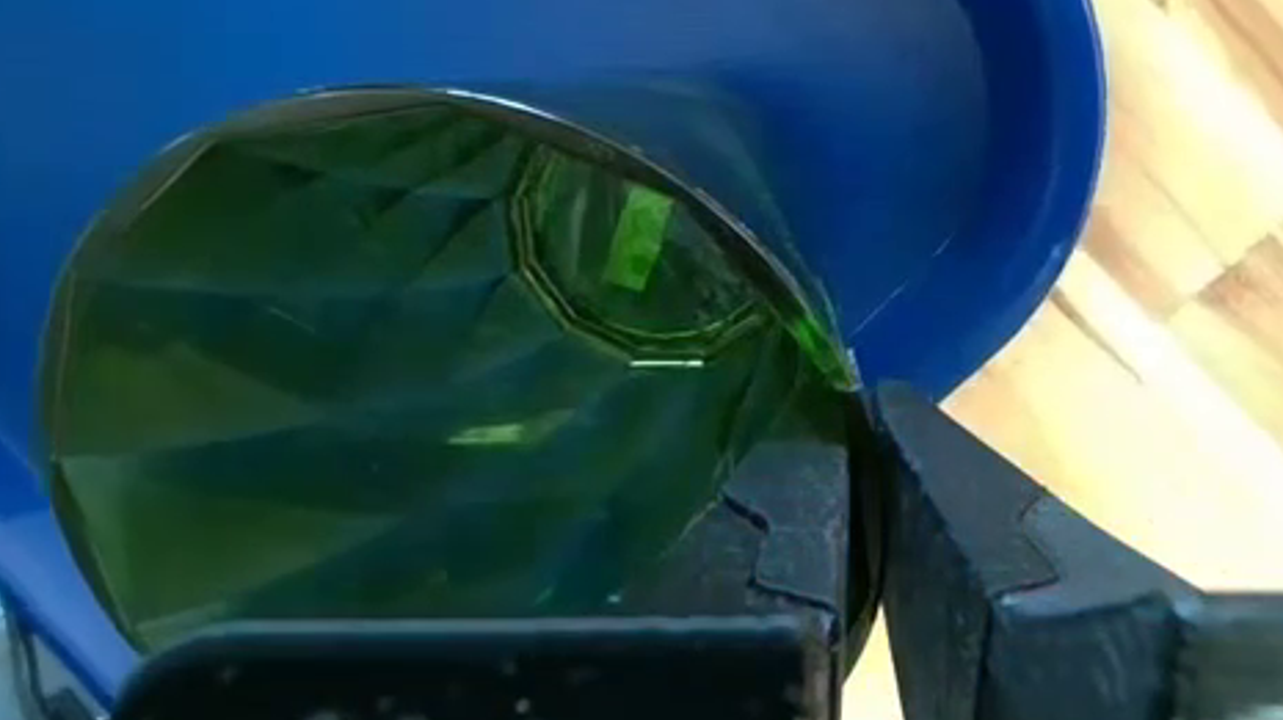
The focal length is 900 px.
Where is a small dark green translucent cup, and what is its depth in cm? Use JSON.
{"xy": [440, 335], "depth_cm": 14.6}
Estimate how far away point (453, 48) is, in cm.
22.7
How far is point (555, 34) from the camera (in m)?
0.218
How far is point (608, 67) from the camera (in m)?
0.216
